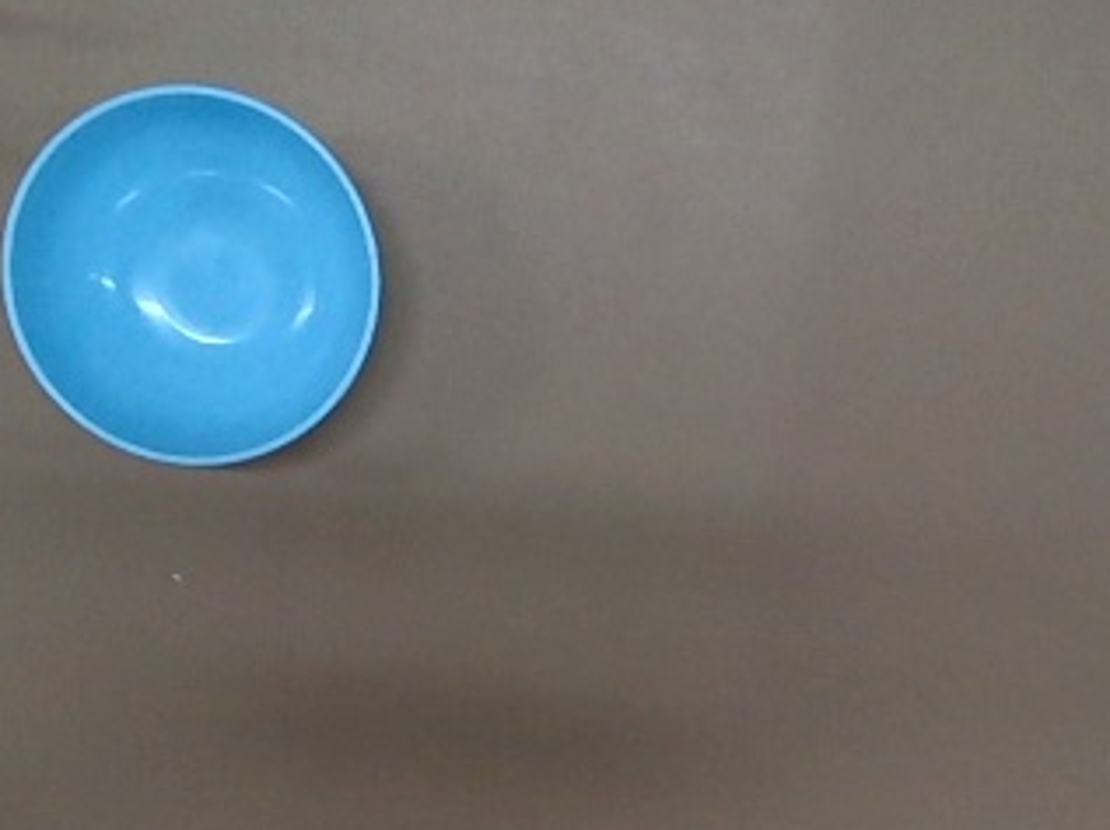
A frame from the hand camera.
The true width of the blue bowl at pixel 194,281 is 5.3 in.
